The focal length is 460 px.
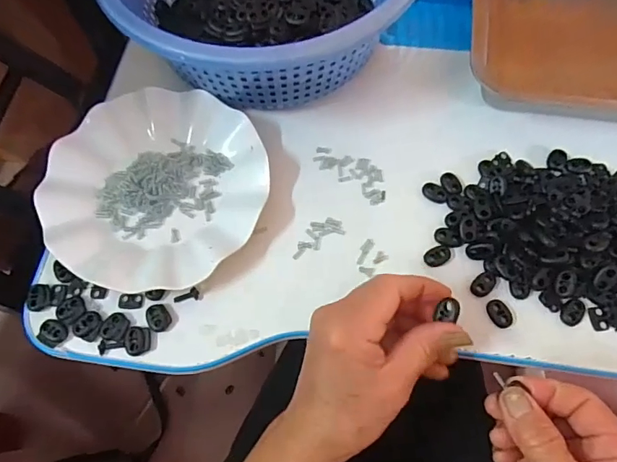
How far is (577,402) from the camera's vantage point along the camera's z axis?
0.264m

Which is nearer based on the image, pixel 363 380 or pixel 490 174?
pixel 363 380

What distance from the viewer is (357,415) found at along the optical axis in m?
0.256

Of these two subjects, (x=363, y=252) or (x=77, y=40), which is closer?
(x=363, y=252)

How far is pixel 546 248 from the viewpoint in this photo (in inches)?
13.72

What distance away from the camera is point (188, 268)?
1.147 ft

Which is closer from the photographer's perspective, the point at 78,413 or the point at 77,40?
the point at 77,40

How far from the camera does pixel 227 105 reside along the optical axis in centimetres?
40.5

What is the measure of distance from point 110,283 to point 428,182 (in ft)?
0.877

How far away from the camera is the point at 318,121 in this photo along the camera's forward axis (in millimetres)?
423

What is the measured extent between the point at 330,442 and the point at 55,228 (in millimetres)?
266

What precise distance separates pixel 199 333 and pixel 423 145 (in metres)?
0.248

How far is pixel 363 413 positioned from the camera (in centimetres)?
25.7

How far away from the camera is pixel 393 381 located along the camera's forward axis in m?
0.265

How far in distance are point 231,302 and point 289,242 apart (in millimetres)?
66

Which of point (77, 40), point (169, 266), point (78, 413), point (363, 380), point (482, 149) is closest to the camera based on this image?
point (363, 380)

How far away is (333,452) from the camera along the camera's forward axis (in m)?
0.256

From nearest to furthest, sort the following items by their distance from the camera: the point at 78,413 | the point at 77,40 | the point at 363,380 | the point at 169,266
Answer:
the point at 363,380
the point at 169,266
the point at 77,40
the point at 78,413

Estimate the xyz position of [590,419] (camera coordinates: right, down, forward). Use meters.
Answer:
(0.158, 0.106, 0.257)

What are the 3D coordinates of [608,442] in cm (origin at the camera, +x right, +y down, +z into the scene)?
(15.9, 11.2, 24.2)

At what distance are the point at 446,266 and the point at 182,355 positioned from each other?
213mm

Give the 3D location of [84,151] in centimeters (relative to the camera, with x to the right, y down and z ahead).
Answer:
(-19.5, -6.9, 40.0)

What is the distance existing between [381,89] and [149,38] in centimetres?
21.2
